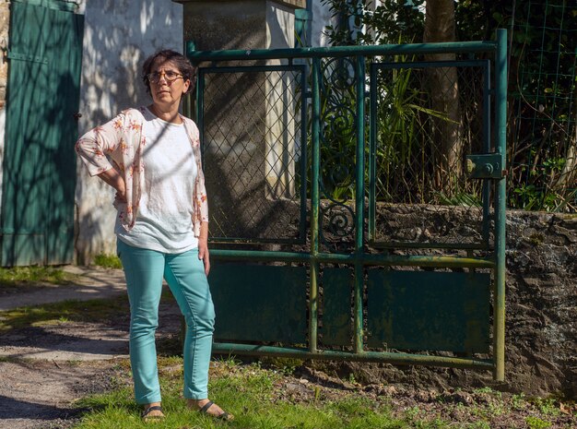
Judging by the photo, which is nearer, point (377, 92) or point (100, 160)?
point (100, 160)

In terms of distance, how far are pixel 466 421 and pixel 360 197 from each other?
1.33 m

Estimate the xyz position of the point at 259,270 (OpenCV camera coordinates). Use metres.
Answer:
(-0.17, 0.32, 6.18)

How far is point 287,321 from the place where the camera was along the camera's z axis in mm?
6152

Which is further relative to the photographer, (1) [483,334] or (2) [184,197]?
(1) [483,334]

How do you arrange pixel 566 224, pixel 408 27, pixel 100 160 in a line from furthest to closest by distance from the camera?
1. pixel 408 27
2. pixel 566 224
3. pixel 100 160

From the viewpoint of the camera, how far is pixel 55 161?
10.6m

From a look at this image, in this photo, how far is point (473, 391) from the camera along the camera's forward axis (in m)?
5.97

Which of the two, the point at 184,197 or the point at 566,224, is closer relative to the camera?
the point at 184,197

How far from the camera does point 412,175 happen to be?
6434 mm

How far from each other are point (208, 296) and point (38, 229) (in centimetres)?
579

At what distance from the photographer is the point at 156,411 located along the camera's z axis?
16.1 ft

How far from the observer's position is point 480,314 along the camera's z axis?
581 cm

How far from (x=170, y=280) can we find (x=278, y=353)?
4.36ft

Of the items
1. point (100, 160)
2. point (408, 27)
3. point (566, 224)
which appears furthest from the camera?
point (408, 27)

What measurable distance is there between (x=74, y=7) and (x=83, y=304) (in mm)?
3599

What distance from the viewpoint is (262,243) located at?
6.19m

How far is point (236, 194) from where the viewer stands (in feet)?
20.9

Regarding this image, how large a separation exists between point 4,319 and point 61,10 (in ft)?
12.9

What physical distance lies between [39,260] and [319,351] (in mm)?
5100

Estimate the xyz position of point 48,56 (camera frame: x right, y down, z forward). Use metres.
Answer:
(-2.34, -1.54, 10.47)

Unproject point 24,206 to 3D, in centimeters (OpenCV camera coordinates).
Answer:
(-253, -8, 1028)

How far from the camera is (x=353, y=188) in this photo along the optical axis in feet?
20.8
